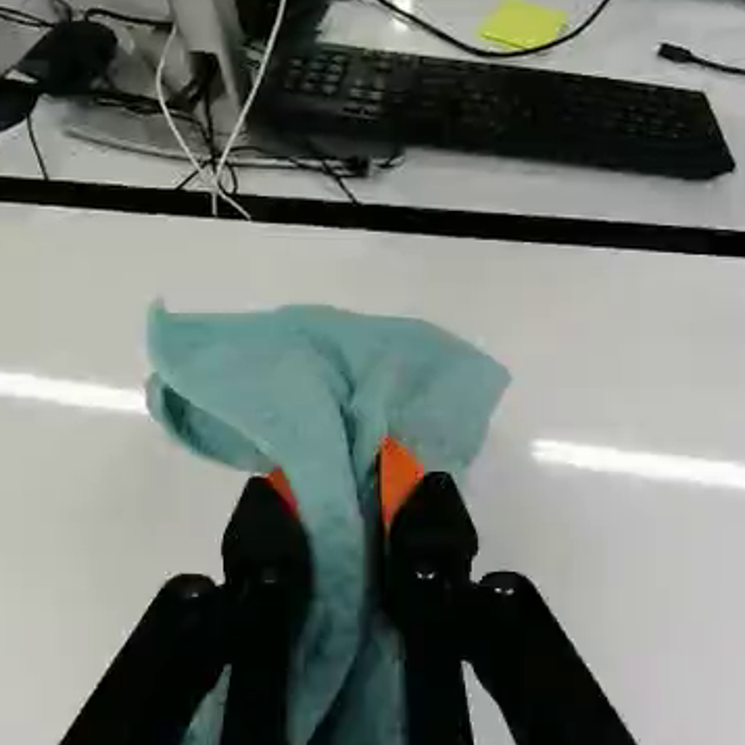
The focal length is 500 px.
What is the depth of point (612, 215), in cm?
44.4
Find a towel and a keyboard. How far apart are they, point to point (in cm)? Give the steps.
Towel: at (293, 387), depth ≈ 15.1 cm
Keyboard: at (395, 99), depth ≈ 46.6 cm
Offset across the image ≈ 26.9 cm
Depth offset = 46.6 − 15.1 = 31.5 cm
Straight-line distance = √(offset across the image² + depth offset²) = √(26.9² + 31.5²) = 41.4 cm
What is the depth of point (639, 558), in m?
0.318
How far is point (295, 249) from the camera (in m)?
0.433
